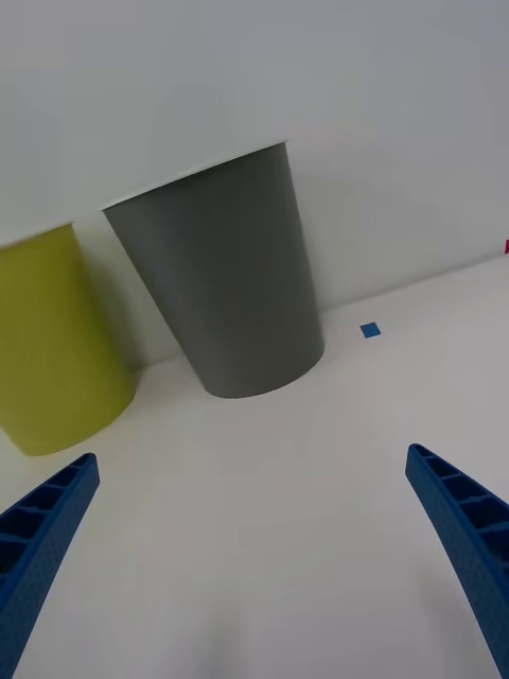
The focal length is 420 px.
Looking at this photo, would you say the surface at (260, 504) is nearer to the camera than the surface at (99, 431)? Answer yes or no. yes
What's the distance from my viewpoint to the surface at (452, 328)? Answer in mm. 436
Is the surface at (459, 204) nearer to the point the photo was taken from than the surface at (142, 263)? Answer yes or no. no
Find the depth of the surface at (436, 108). Answer in mm. 493
How far does the surface at (227, 35) lie from the point of view of this shot? Answer in mm. 459
